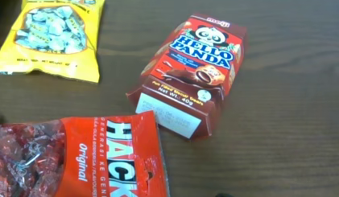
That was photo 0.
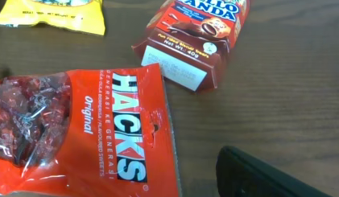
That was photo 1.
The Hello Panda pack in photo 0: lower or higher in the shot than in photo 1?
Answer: lower
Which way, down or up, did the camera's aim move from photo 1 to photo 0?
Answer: up
